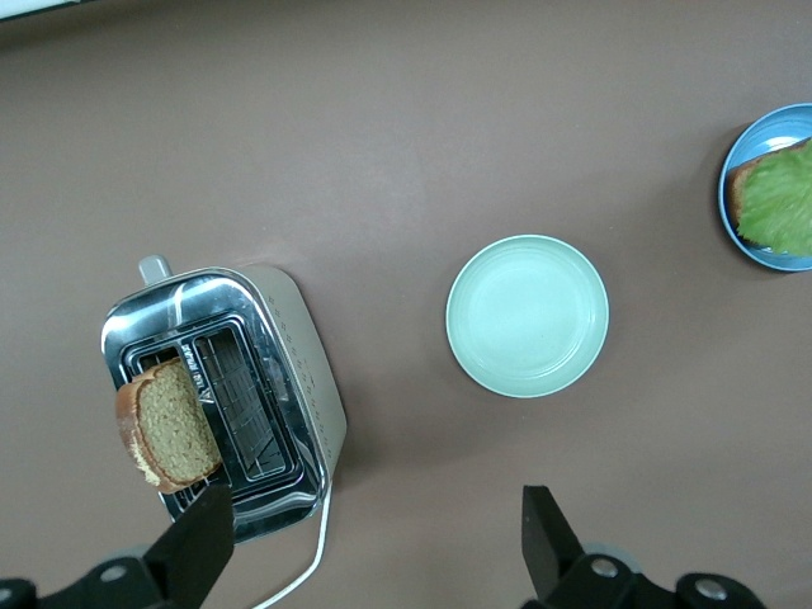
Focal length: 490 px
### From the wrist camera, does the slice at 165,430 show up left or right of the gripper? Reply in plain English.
To bring the tool in line with the slice at 165,430, nudge it left.

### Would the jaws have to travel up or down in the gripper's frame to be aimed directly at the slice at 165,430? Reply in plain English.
For pointing at the slice at 165,430, the required vertical shift in the tool frame is down.

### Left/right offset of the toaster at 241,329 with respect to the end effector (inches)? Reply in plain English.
Measured left/right from the fingertips, the toaster sits 5.4 inches to the left.

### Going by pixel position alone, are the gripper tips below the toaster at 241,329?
Yes.

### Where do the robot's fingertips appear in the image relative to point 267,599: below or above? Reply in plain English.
The robot's fingertips appear above point 267,599 in the image.

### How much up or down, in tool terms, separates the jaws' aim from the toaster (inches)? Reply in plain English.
According to the wrist camera, the toaster sits relative to the claw's center line at 0.9 inches up.

